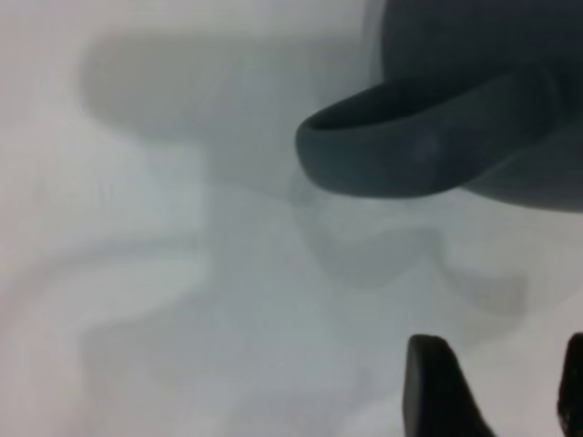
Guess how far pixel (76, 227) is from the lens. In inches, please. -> Roughly 6.3 inches.
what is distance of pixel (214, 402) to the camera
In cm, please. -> I'd estimate 18.4 centimetres.
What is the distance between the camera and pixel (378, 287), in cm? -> Pixel (378, 287) sits about 19.5 centimetres away.
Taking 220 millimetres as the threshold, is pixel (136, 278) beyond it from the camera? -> nope
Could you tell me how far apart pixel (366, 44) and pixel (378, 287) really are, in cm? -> Somewhere around 8.2 centimetres.
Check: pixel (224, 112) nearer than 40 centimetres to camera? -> yep
